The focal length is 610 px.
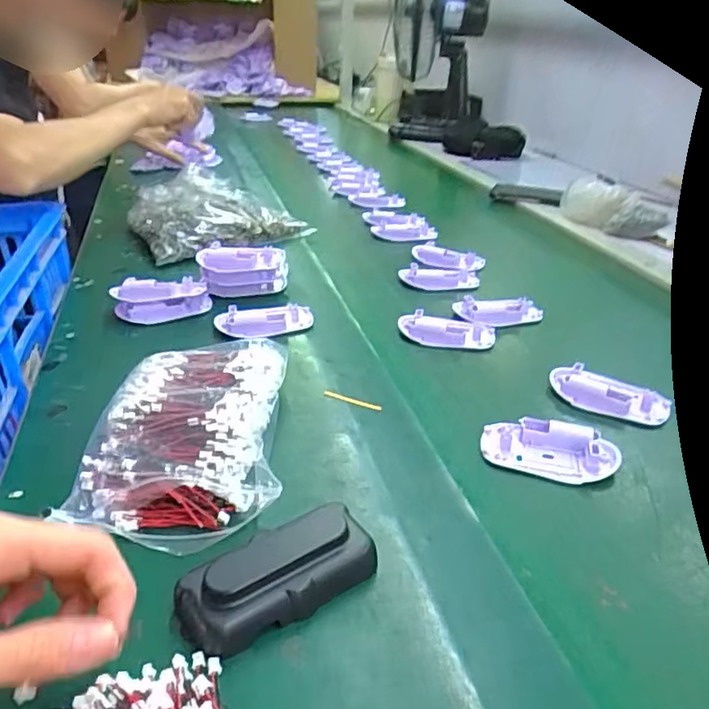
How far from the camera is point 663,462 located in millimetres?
453

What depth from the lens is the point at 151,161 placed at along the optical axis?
3.913 feet

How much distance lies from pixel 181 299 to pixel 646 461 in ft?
1.483

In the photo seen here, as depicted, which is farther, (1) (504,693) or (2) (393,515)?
(2) (393,515)

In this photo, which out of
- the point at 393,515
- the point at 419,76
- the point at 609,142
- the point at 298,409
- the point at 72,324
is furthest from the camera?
the point at 419,76

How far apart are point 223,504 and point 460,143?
3.877ft

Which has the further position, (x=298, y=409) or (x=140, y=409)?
(x=298, y=409)

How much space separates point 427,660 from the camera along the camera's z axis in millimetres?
300

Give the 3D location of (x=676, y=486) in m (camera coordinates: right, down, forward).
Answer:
(0.227, 0.093, 0.430)

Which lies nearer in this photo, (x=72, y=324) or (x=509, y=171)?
(x=72, y=324)

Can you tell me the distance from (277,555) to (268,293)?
39.4cm

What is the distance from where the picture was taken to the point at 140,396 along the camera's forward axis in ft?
1.422

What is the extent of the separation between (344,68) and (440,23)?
89.7 cm

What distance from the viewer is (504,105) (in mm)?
1373

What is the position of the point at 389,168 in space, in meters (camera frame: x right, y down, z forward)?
(0.080, -0.423, 1.384)

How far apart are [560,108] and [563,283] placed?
25.50 inches

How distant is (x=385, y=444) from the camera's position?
44.8cm

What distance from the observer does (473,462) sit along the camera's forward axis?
1.445ft

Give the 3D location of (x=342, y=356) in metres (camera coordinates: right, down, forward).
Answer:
(-0.011, 0.002, 0.560)

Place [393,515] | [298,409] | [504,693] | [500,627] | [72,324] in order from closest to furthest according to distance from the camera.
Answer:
[504,693], [500,627], [393,515], [298,409], [72,324]

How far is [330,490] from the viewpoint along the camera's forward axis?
0.407 metres

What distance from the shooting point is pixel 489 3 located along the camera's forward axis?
1.240m

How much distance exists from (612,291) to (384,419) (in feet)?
1.513
